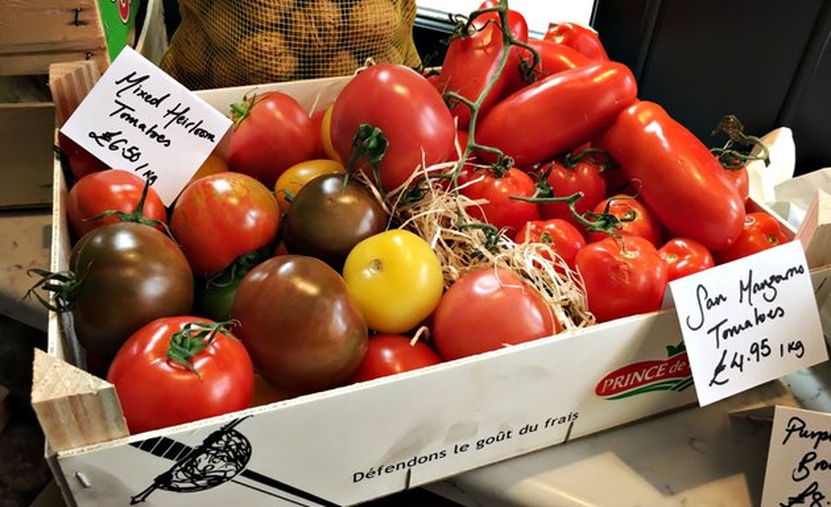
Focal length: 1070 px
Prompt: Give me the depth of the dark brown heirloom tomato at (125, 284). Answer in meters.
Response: 0.619 m

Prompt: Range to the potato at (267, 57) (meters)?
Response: 0.869 m

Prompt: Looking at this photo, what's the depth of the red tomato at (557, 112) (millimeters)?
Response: 759 mm

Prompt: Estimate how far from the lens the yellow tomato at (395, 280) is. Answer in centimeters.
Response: 65.6 cm

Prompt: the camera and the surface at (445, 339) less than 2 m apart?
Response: Yep

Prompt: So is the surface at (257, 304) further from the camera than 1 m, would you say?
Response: Nope

